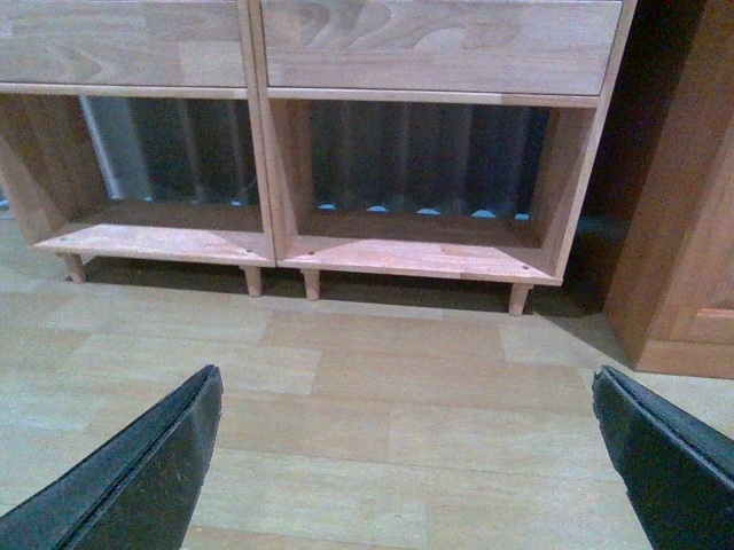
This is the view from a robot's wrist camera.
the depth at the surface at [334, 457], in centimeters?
71.5 centimeters.
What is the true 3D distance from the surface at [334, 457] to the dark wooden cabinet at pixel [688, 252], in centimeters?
65.6 centimeters.
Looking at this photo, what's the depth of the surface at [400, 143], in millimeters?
1126 millimeters.
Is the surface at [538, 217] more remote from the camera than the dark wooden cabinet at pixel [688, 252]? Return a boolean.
True
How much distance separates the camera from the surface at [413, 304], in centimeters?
107.1 centimeters.
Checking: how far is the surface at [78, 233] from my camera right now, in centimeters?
112.5 centimeters.
